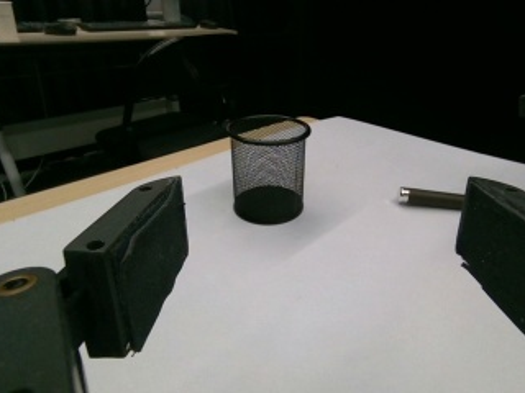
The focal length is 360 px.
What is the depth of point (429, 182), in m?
0.506
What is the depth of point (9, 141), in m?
1.381
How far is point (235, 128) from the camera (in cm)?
39.0
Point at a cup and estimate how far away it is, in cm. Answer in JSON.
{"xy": [260, 197], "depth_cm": 38.1}
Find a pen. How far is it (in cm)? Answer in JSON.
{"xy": [414, 197], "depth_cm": 43.4}
